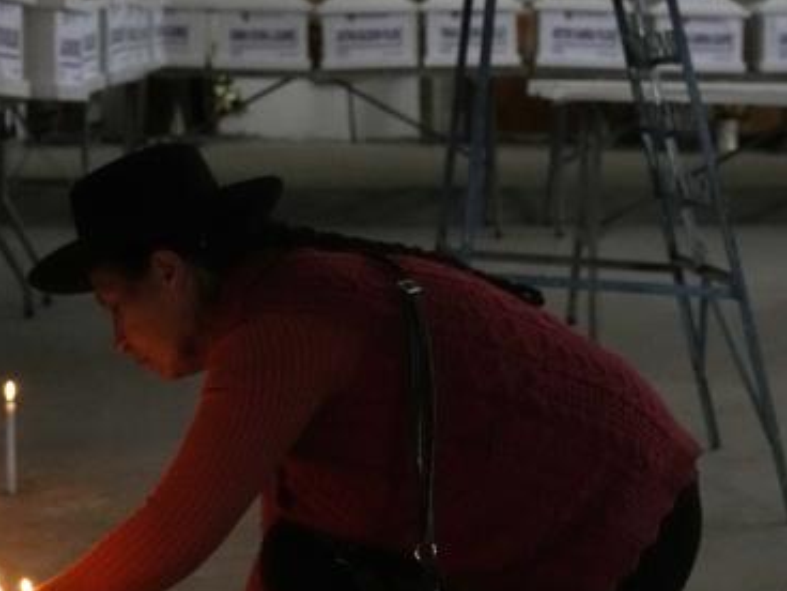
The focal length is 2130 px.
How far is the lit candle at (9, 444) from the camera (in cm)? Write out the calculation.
Endpoints: (9, 379), (9, 495)
Physical size ≈ 23.4 cm
Size in pixels = 495 - 379 = 116 px
Depth = focal length * physical size / size in pixels = 2130 * 23.4 / 116 = 429.7 cm
